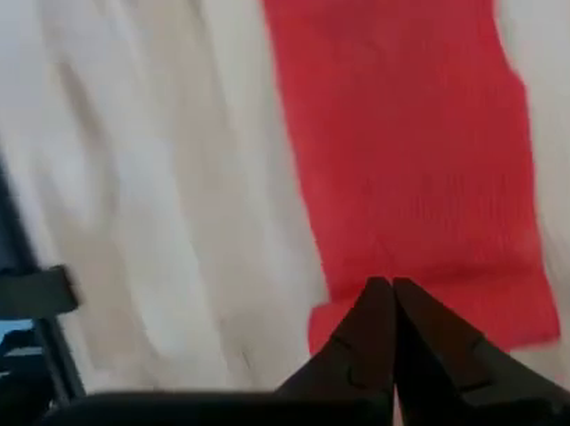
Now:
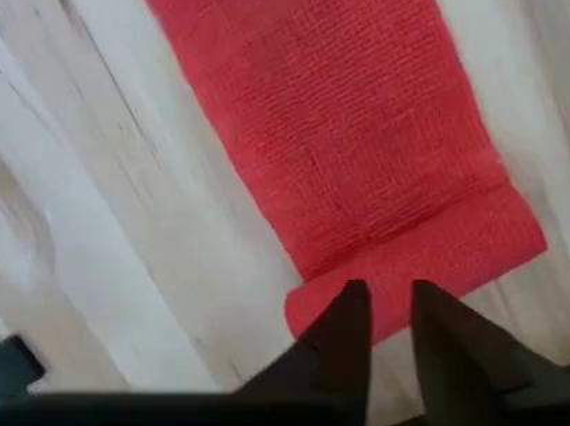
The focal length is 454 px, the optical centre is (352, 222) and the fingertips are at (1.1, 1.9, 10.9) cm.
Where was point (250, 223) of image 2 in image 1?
[298, 234]
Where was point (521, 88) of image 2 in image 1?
out of view
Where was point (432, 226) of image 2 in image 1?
[462, 288]
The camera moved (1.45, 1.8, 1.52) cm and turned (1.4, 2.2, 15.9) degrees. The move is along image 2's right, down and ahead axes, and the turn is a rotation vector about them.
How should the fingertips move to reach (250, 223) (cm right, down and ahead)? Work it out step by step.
In image 1: (298, 234)
Lens distortion: small
Without the rotation = (298, 234) rotated by (-1.4, -2.2, -15.9) degrees = (287, 262)
Disparity in y = 262 - 223 = 39 px
Pixels from centre = 262 - 222 = 40 px
Depth = (focal length * move down - pixels from centre * move ahead) / disparity = (454 * 1.8 - 40 * 1.52) / 39 = (817.2 - 60.8) / 39 = 756.4 / 39 = 19.4 cm
Right of the camera = (x - centre x) * depth / focal length = (250 - 352) * 19.4 / 454 = -4.4 cm
Down from the camera = (y - centre y) * depth / focal length = (223 - 222) * 19.4 / 454 = 0.0 cm
Offset = (right, down, depth) - fingertips = (-4.4, 0.0, 19.4) - (1.1, 1.9, 10.9) = (-5.5, -1.9, 8.5) cm
Between the fingers? no
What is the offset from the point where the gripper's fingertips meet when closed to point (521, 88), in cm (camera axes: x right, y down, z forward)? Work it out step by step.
In image 1: out of view, so can't triangulate
Estimated depth ≈ 17.3 cm
Right of the camera = (x - centre x) * depth / focal length = (521 - 352) * 17.3 / 454 = 6.4 cm
Down from the camera = (y - centre y) * depth / focal length = (88 - 222) * 17.3 / 454 = -5.1 cm
Offset = (right, down, depth) - fingertips = (6.4, -5.1, 17.3) - (1.1, 1.9, 10.9) = (5.3, -7.0, 6.4) cm
Between the fingers? no
